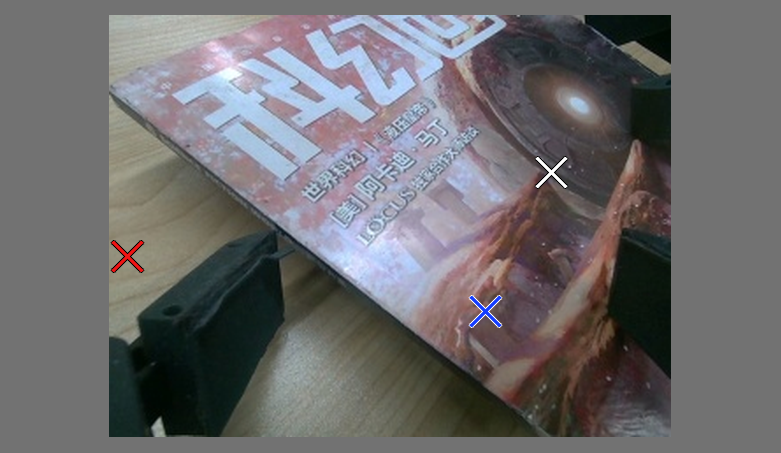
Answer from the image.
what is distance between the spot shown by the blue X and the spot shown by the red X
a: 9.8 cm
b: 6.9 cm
a
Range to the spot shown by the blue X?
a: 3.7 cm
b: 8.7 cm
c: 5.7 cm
b
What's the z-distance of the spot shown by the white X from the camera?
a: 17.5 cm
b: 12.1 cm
b
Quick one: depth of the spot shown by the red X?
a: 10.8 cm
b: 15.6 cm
a
